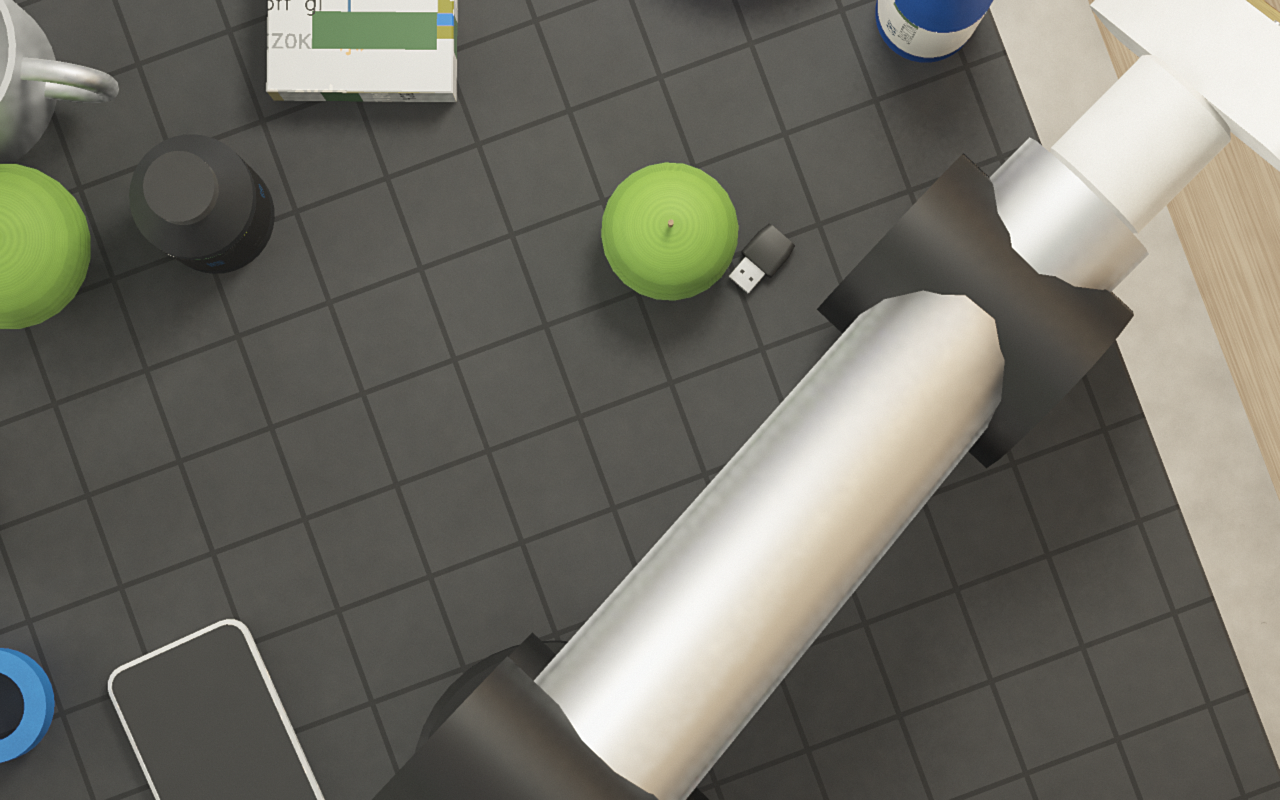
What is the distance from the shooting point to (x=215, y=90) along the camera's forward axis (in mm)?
1331

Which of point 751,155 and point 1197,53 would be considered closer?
point 1197,53

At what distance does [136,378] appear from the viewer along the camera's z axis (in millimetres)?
1325

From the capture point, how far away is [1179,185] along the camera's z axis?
1.245 metres

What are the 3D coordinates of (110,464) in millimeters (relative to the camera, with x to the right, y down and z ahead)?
(-242, 29, 1323)

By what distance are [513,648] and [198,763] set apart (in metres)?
0.154

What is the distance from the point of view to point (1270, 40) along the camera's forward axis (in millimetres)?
1223

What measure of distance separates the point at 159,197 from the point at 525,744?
327 millimetres

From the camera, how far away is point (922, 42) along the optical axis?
128.3 centimetres

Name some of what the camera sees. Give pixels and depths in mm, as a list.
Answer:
- bottle [201,204]: 1219 mm
- plug [762,257]: 1320 mm

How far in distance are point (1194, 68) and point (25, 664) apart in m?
0.578

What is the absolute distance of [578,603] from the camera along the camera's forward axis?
4.331 ft

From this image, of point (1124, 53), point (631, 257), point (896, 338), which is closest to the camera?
point (896, 338)

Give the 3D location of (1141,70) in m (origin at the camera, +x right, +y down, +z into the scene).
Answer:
(0.215, -0.141, 1.241)

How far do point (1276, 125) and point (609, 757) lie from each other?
39.8 cm

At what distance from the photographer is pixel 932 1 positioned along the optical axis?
48.29 inches

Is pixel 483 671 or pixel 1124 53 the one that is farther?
pixel 1124 53

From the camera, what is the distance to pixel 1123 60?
7.299 ft
